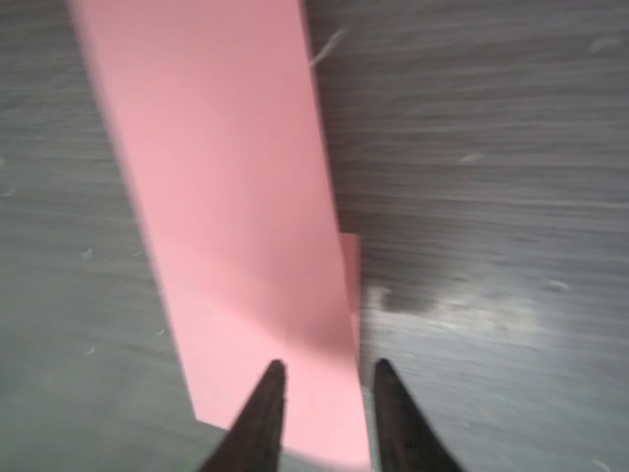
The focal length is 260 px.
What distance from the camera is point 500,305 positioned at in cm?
9.9

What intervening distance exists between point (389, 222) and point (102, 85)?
0.131 metres

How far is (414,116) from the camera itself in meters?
0.086

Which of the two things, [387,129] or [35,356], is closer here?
[387,129]

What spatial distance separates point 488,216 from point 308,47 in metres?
0.083

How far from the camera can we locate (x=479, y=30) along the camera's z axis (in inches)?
2.92

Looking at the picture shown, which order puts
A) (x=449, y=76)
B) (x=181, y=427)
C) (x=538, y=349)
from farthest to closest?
(x=181, y=427)
(x=538, y=349)
(x=449, y=76)

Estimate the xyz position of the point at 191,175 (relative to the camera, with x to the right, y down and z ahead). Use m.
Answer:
(-0.053, -0.025, 0.115)

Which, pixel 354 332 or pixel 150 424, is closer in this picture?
pixel 354 332

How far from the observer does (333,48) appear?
0.086m

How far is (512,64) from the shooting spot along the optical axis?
0.075 m

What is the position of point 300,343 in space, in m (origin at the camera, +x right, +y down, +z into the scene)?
(-0.006, 0.048, 0.130)

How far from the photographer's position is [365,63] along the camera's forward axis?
0.085 metres

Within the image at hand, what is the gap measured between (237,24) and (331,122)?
0.045m

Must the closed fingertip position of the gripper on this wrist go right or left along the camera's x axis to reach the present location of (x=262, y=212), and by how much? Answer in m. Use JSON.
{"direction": "left", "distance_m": 0.025}

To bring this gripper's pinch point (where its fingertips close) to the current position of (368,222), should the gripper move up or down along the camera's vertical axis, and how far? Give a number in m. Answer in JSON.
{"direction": "up", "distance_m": 0.053}

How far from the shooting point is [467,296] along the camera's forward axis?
10.1 cm

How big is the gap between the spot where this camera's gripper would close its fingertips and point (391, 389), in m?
0.027

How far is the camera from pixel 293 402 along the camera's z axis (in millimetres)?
145

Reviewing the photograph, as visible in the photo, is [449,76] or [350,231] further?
[350,231]

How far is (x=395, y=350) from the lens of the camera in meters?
0.118

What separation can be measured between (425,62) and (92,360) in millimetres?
243

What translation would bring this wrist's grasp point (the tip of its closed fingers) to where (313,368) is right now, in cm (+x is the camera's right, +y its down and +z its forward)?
(-0.4, 1.3, 3.7)

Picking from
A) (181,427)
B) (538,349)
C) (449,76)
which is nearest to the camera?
(449,76)

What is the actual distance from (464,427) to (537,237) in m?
0.088

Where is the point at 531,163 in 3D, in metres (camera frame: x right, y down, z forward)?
(0.070, -0.022, 0.081)

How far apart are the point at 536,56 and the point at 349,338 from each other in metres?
0.115
